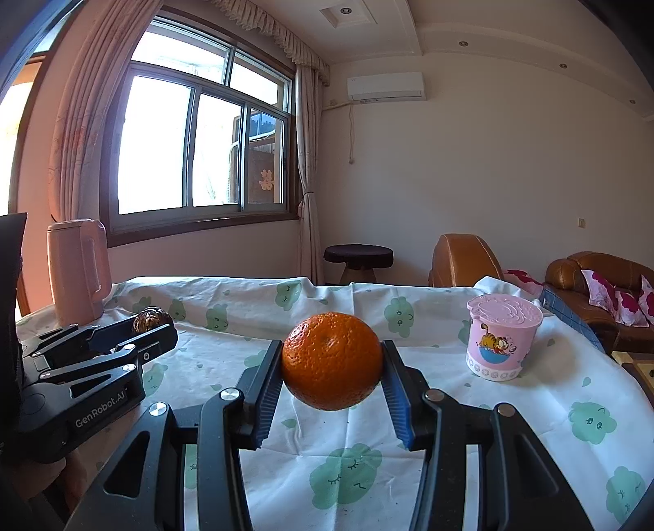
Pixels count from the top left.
<question>Between the surface at (243, 237) and the table seen at (368, 449), which is nearer the lens?</question>
<answer>table seen at (368, 449)</answer>
<question>Work out how far the surface at (137, 183) is from the camera's viewpoint. Report lengths in meters. Number only.</question>
<answer>1.01</answer>
<question>Need depth of the surface at (221, 148) from the camera. Report lengths in meters. Number only.</question>
<answer>1.55</answer>
<question>Find the depth of the surface at (453, 93). Report lengths in meters. Number only.</question>
<answer>1.72</answer>
